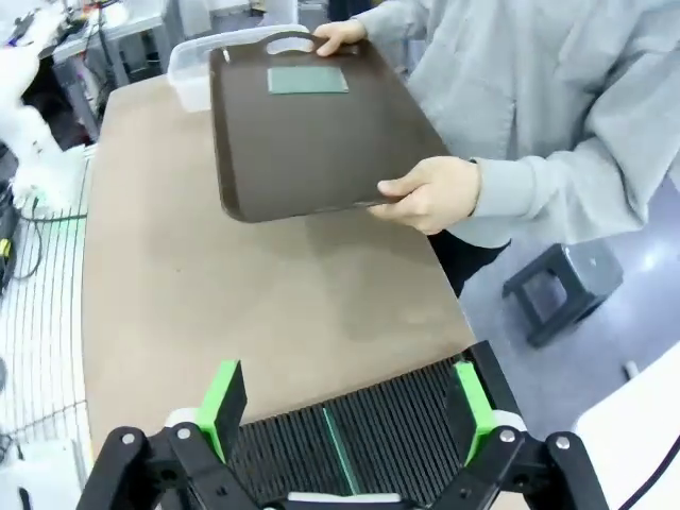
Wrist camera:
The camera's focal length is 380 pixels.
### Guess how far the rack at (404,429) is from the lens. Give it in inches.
around 18 inches

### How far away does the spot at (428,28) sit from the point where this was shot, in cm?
around 55 centimetres

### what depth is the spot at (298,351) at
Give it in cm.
around 52 centimetres

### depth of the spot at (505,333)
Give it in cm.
around 146 centimetres

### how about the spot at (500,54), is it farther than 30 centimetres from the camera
yes

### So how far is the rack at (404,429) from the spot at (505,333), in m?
around 1.18 metres

